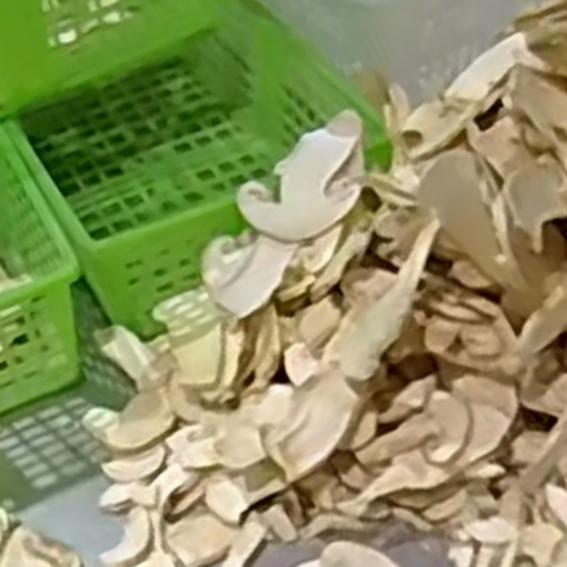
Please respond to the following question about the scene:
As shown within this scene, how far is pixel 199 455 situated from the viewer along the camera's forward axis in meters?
0.655

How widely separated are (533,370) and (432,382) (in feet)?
0.187

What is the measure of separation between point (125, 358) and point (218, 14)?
0.291 meters

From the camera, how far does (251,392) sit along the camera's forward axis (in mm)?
679

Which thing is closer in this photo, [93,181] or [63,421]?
[63,421]

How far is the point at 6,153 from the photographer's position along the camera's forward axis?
737 millimetres

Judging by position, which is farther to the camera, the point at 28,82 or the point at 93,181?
the point at 93,181

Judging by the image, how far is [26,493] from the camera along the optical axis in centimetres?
67.2

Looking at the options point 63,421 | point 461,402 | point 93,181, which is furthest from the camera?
point 93,181

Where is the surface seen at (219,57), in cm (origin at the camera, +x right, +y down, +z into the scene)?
(-5.5, -19.4, 97.3)

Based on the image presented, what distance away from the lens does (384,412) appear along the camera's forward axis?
64.6cm

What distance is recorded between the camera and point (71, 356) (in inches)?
27.91

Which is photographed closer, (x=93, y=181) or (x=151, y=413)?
(x=151, y=413)

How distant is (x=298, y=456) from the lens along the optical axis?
60.8 cm

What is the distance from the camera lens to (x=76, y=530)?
0.661 metres

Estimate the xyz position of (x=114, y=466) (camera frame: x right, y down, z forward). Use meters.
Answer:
(-0.098, 0.106, 0.663)

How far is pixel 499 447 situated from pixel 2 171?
364 millimetres

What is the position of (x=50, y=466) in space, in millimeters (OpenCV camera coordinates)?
(-140, 110, 684)

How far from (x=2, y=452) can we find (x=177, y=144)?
1.030 feet

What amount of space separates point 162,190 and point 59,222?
0.181 meters

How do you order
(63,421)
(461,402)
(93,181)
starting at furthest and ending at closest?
(93,181)
(63,421)
(461,402)

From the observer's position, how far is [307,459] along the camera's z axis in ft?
1.994

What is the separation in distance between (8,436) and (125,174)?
0.842ft
